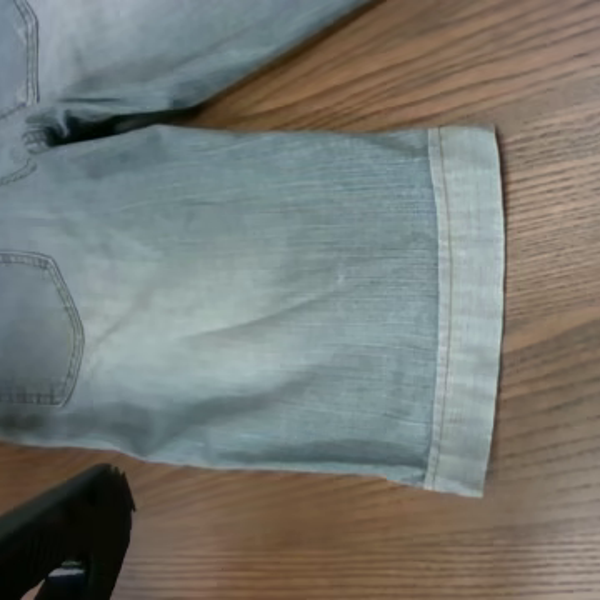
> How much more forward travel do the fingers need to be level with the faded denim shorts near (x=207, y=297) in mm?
260
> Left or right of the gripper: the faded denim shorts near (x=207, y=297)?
left
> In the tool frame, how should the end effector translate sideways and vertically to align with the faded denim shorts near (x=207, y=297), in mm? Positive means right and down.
(-120, 81)
